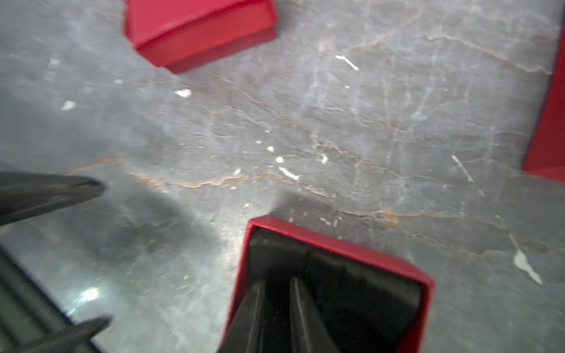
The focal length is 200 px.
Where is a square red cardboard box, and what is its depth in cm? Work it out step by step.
Pixel: (181, 33)
Edges: (126, 36), (275, 36)
Size in pixels = 275 − 126 = 149 px
Real size ≈ 9.0 cm
Depth = focal length × real size / size in pixels = 200 × 9.0 / 149 = 12.1 cm
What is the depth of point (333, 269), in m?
0.081
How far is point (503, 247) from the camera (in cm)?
9.8
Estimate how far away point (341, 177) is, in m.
0.118
